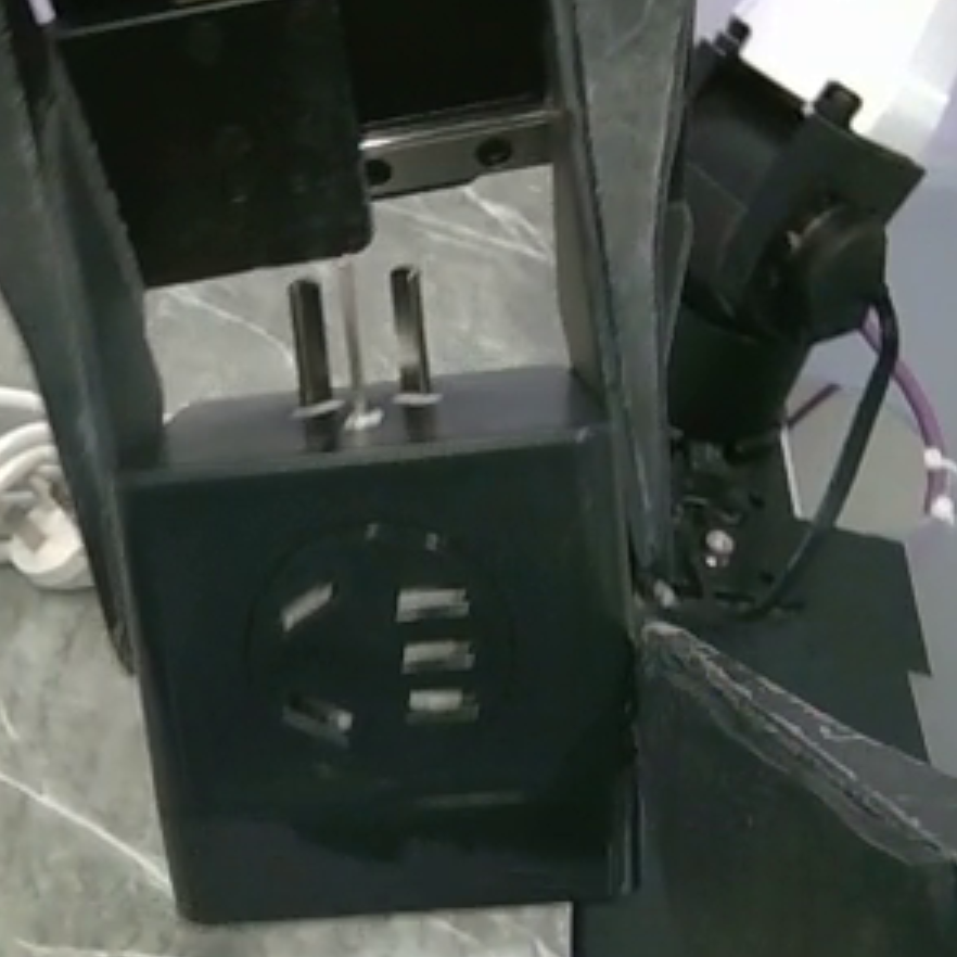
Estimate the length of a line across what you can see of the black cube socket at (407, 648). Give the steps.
True size ≈ 5.6 cm
Endpoints: (140, 677), (626, 626)
Size in the image = √((626 - 140)² + (677 - 626)²) = 489 px
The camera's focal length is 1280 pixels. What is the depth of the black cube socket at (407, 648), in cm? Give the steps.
Distance from the camera = focal length · true size / size in the image = 1280 · 5.6 / 489 = 14.7 cm
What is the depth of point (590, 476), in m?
0.140
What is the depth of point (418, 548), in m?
0.143
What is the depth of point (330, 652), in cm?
14.7
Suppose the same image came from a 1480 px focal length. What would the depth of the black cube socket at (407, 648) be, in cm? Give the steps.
Distance from the camera = focal length · true size / size in the image = 1480 · 5.6 / 489 = 16.9 cm
